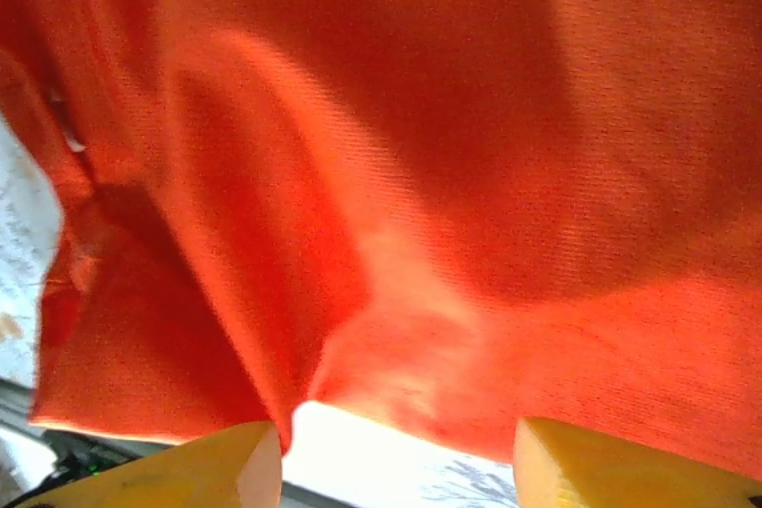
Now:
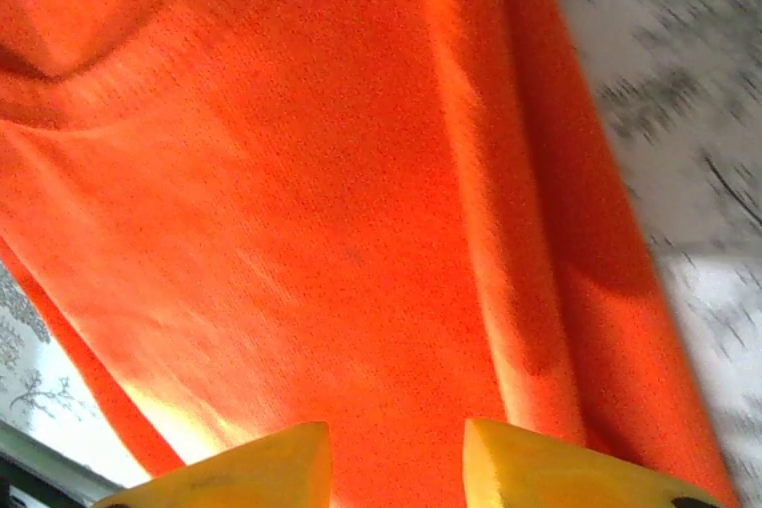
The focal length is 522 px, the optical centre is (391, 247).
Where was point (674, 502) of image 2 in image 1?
on the gripper
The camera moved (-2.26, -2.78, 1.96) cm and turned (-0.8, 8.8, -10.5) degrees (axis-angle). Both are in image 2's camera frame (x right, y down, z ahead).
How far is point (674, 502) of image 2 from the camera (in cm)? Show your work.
Same point in image 1: it moves with the camera, so can't triangulate
Estimated depth ≈ 6.2 cm
